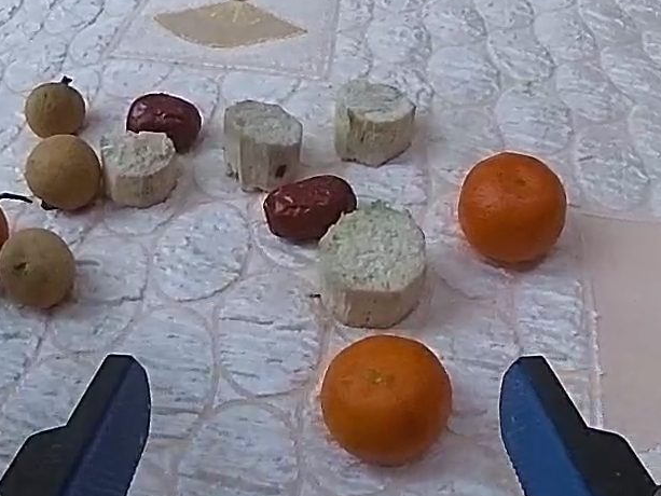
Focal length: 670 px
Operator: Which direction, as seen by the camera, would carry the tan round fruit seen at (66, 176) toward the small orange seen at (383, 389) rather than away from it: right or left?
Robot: right
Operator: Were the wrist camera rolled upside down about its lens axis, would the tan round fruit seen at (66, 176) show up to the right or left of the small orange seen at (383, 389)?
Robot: right
